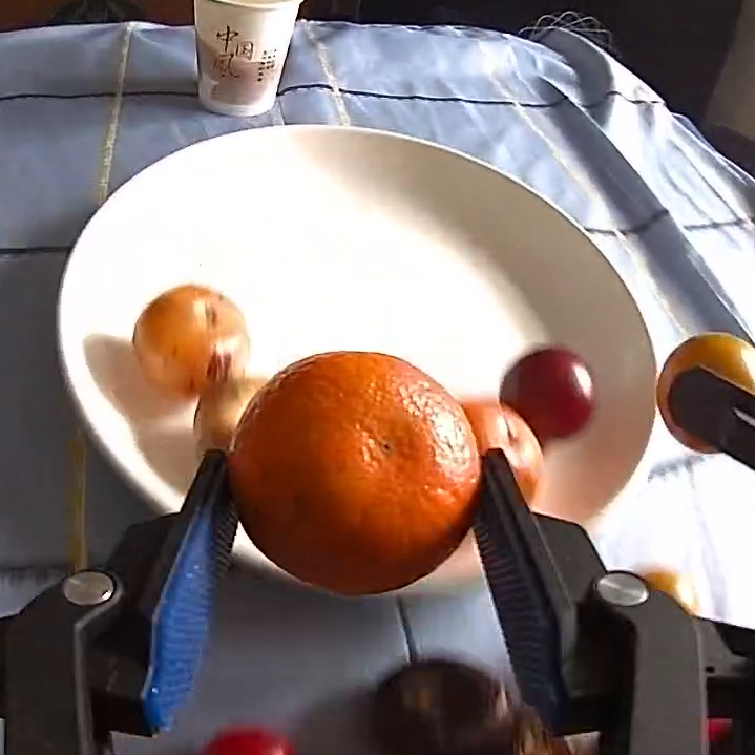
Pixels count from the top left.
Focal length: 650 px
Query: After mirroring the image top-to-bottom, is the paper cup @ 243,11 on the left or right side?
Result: Left.
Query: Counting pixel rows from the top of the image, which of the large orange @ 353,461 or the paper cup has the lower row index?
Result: The paper cup.
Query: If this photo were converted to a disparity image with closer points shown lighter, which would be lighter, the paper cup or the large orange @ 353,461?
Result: The large orange.
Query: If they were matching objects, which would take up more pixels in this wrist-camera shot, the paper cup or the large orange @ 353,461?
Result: The large orange.
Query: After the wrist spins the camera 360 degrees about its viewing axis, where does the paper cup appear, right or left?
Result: Left.
